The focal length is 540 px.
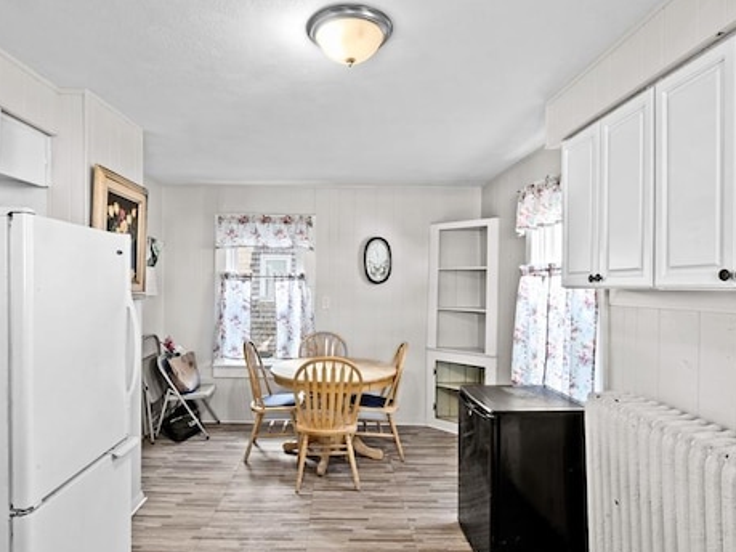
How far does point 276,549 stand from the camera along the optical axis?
275 centimetres

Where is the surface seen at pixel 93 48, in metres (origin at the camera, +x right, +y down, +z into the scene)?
(-1.17, -0.97, 2.28)

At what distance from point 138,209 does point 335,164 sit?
1.68m

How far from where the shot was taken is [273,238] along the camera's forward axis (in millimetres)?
5295

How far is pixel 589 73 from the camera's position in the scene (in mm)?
2493

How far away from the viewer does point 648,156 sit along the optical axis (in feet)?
6.61

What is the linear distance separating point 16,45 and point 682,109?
258cm

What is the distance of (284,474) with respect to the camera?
385 centimetres

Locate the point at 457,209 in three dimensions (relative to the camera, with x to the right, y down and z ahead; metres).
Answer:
(0.89, -0.66, 5.46)

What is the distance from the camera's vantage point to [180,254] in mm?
5314

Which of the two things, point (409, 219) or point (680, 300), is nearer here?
point (680, 300)

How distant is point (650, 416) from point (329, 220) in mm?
3791

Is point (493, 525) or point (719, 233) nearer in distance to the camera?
point (719, 233)

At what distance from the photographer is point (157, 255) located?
16.5ft

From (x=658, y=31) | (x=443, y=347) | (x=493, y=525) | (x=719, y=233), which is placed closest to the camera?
(x=719, y=233)

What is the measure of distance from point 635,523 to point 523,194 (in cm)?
253

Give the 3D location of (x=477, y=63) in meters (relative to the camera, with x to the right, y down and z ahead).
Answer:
(0.48, -0.94, 2.46)

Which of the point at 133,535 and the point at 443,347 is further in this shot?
the point at 443,347

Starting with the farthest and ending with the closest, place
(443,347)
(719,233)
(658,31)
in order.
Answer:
(443,347) > (658,31) > (719,233)

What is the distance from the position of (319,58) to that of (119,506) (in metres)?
2.18

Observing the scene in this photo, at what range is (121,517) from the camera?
2319 millimetres

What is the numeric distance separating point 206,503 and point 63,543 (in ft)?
5.05

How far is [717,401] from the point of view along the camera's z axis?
1.97m
